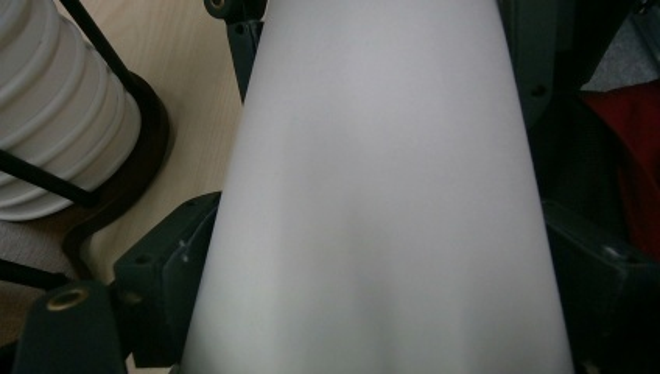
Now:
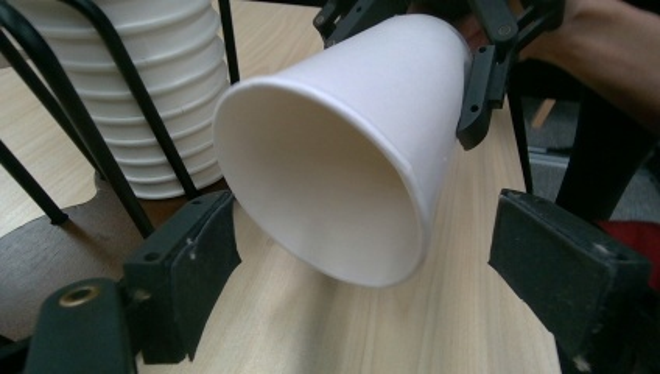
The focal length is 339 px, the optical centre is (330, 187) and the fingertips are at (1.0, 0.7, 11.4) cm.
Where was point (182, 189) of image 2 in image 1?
[66, 199]
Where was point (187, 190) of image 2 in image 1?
[74, 199]
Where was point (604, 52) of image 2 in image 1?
out of view
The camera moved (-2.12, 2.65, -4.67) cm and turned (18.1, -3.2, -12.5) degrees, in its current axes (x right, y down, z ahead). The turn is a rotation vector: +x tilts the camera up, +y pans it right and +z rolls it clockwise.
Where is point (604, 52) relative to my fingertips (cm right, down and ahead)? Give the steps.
In image 1: out of view, so can't triangulate
Depth by eye: about 20.7 cm
Right of the camera: about 16.9 cm
Down from the camera: about -8.4 cm
Offset = (right, down, depth) - fingertips = (16.9, -8.4, 20.7) - (1.0, 0.7, 11.4) = (15.9, -9.1, 9.3) cm
Is that point where the fingertips would close? no
